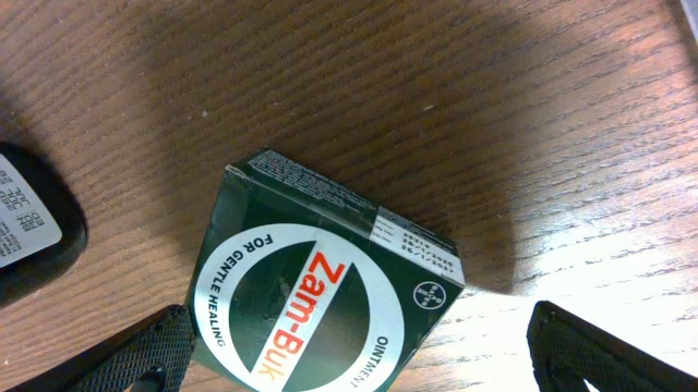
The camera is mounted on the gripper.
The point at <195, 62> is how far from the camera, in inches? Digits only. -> 4.0
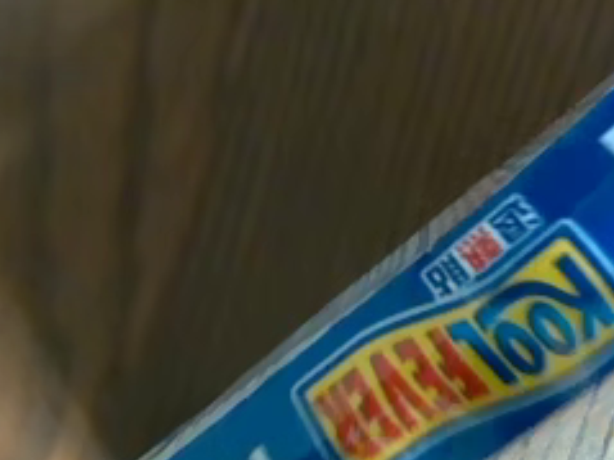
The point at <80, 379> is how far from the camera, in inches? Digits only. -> 8.0
